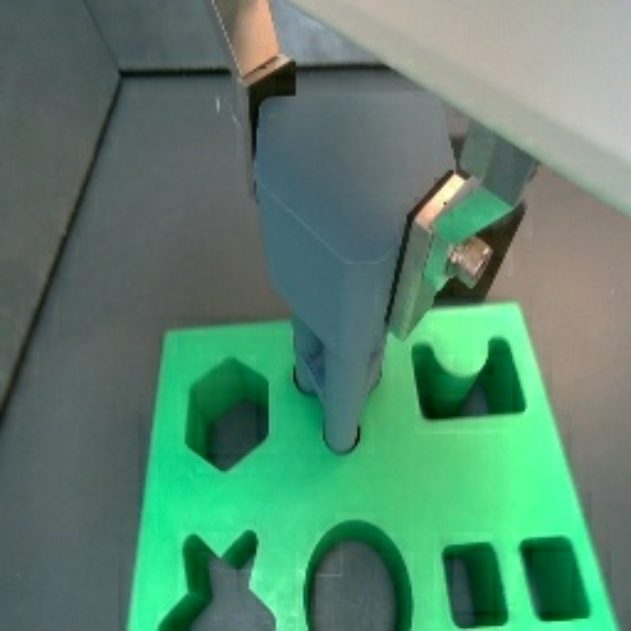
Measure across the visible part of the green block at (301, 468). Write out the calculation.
Physical size ~ 22.9 cm
Edge pixels: (149, 468), (568, 468)
Size in pixels = 568 - 149 = 419 px
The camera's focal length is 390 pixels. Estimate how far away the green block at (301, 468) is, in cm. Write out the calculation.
Distance = focal length * physical size / size in pixels = 390 * 22.9 / 419 = 21.3 cm
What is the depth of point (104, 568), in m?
0.242
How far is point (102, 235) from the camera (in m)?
0.355
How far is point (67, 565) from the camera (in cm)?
24.3
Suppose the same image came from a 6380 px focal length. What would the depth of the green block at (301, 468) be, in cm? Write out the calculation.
Distance = focal length * physical size / size in pixels = 6380 * 22.9 / 419 = 348.7 cm
